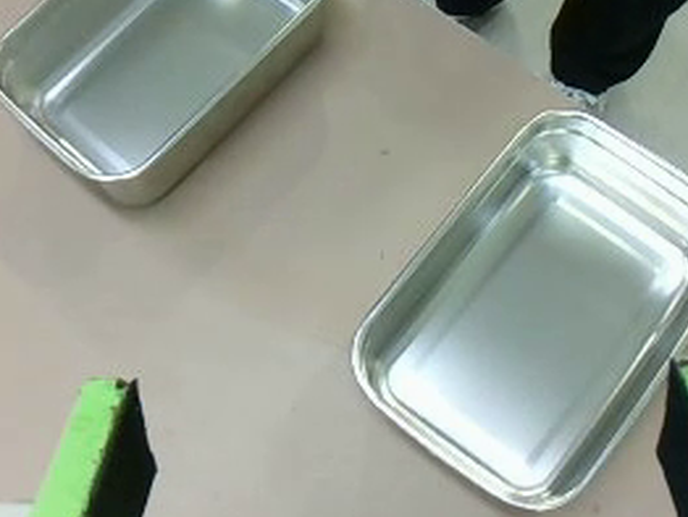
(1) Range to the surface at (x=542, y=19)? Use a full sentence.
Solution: From the lens, the surface at (x=542, y=19) is about 161 cm away.
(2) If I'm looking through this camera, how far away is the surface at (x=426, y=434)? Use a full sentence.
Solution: The surface at (x=426, y=434) is at a depth of 46 cm.
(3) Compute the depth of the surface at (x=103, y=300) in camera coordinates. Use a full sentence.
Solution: The z-distance from the camera to the surface at (x=103, y=300) is 51 cm.
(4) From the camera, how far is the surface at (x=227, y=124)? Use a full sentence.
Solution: The camera sees the surface at (x=227, y=124) at a depth of 52 cm.
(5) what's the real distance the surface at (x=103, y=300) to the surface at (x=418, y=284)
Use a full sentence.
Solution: The surface at (x=418, y=284) lies at a distance from the surface at (x=103, y=300) of about 17 cm.
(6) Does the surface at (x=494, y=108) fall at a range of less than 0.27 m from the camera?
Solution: No
